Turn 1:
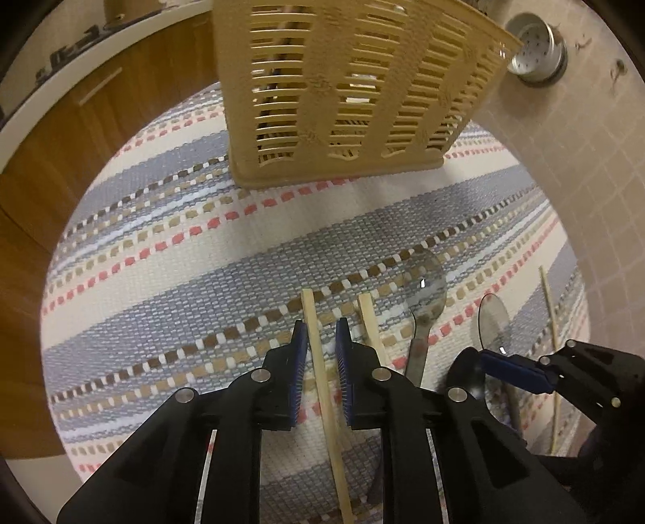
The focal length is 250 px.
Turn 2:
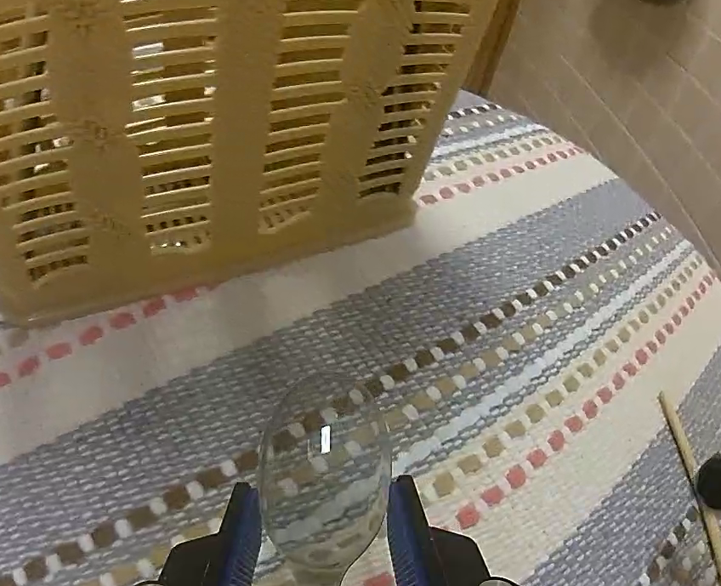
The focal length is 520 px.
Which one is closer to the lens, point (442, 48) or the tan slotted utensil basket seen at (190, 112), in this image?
The tan slotted utensil basket seen at (190, 112).

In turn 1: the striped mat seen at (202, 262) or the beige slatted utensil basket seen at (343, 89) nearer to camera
The beige slatted utensil basket.

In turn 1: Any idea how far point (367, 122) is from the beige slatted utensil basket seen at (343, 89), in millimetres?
Around 33 mm.

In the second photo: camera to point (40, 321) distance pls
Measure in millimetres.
Around 172 mm.

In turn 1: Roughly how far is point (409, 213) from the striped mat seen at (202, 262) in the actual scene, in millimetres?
Around 147 mm.

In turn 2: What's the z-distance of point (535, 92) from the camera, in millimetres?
Around 1011 mm.

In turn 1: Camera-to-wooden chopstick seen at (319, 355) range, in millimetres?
Around 127 mm.

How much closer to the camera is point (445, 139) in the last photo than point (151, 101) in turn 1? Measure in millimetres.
118 mm.

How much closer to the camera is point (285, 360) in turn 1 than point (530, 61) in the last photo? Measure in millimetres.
931 mm.

